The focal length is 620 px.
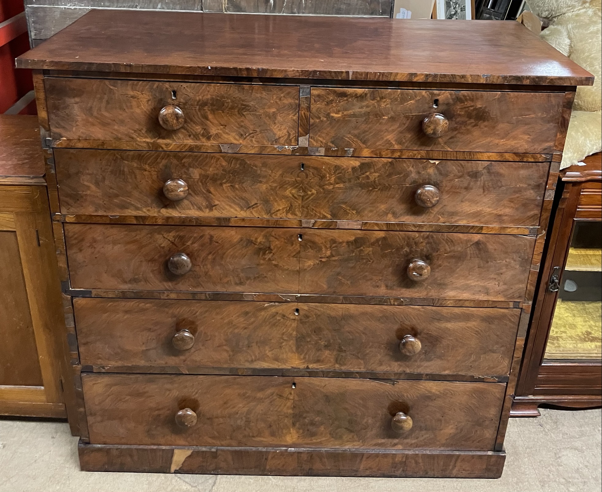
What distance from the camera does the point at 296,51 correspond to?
1302 mm

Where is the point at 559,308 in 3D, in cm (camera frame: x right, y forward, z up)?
(72, 173, -17)

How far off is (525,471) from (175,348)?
98 centimetres

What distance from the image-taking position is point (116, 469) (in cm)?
160

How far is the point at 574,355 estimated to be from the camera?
175 centimetres

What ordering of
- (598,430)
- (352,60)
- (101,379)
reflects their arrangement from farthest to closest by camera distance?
(598,430) → (101,379) → (352,60)

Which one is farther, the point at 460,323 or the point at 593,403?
the point at 593,403

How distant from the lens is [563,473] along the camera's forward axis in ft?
5.41

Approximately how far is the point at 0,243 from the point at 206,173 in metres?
0.59

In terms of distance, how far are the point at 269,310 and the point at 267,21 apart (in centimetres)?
74

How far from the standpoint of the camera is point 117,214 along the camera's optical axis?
1321 millimetres

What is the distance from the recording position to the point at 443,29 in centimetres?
154

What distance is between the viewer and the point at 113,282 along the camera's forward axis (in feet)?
4.57

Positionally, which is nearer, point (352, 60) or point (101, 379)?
point (352, 60)

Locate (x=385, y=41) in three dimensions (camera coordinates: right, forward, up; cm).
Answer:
(19, 141, 47)

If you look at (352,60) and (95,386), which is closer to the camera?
(352,60)

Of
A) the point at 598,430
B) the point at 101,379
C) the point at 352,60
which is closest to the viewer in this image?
the point at 352,60

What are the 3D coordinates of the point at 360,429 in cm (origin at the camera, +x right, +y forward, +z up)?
(15, 155, -46)

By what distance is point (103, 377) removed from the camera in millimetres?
1493

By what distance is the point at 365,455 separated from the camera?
158cm

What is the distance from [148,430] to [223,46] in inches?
37.2

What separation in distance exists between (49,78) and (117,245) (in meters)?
0.37

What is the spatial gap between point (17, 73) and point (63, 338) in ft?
3.21
